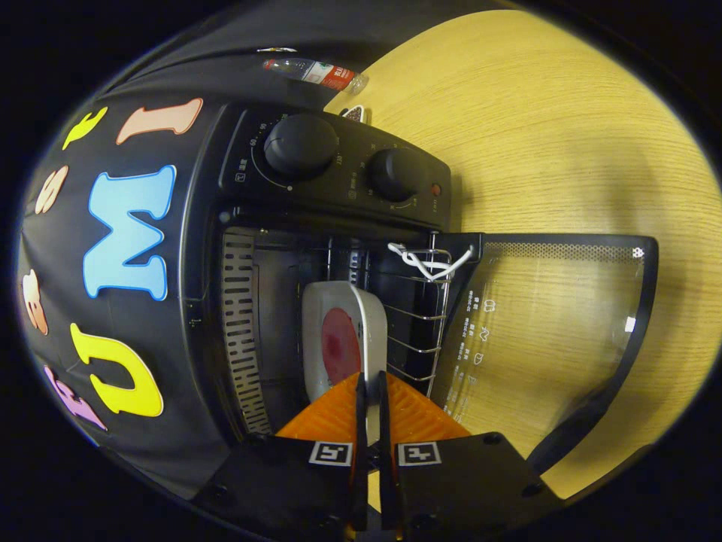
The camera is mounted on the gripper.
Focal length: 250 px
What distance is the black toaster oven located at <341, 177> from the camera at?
4.9 inches
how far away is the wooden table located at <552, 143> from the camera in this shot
4.4 inches
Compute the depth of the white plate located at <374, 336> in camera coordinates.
5.6 inches
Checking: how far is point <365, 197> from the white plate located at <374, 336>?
3.6 inches
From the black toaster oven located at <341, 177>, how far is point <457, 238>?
3.3 inches
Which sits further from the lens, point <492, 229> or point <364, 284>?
Point <364, 284>
